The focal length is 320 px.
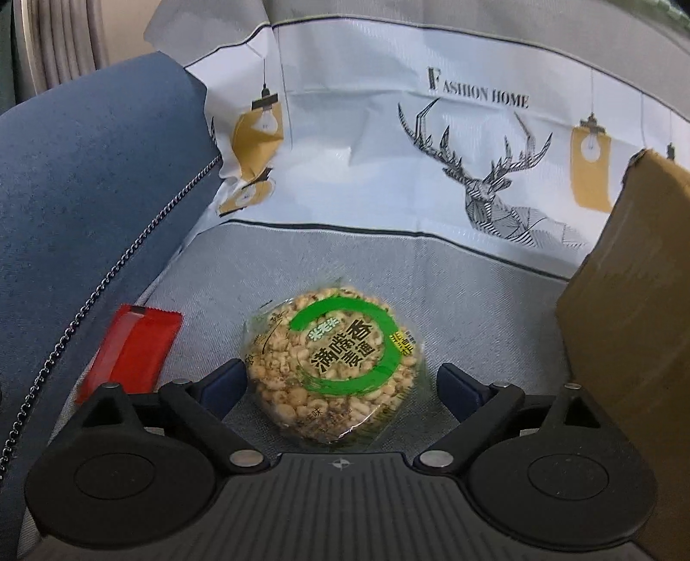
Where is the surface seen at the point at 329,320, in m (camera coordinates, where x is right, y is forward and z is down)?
(-0.005, 0.129, 0.012)

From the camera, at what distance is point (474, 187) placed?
12.07 inches

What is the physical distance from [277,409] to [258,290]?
4.17 inches

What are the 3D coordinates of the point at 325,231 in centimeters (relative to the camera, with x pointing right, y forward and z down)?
(-1.3, 23.6, -4.3)

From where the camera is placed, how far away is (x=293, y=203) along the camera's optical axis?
0.260 meters

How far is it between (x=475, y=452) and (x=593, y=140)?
41.3 cm

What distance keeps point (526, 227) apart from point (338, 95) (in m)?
0.239

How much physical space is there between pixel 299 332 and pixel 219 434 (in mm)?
65

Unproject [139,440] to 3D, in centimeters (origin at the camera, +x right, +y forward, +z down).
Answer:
(-4.5, 5.5, 3.3)

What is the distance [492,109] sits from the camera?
0.298 m

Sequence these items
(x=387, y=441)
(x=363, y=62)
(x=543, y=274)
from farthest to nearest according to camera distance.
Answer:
1. (x=363, y=62)
2. (x=543, y=274)
3. (x=387, y=441)

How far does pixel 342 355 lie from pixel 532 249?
198 mm

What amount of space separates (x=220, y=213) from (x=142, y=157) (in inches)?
3.93

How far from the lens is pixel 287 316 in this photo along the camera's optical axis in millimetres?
133

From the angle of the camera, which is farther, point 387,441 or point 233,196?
point 233,196

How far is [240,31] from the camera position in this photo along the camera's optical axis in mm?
240

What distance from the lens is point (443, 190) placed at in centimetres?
30.0

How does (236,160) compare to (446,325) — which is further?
(236,160)

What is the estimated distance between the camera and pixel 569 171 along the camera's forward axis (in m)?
0.297

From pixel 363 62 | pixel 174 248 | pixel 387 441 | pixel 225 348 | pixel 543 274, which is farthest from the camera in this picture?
pixel 363 62

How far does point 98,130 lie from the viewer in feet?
0.486

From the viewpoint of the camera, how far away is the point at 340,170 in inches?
12.79

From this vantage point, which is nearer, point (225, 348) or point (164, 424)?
point (164, 424)
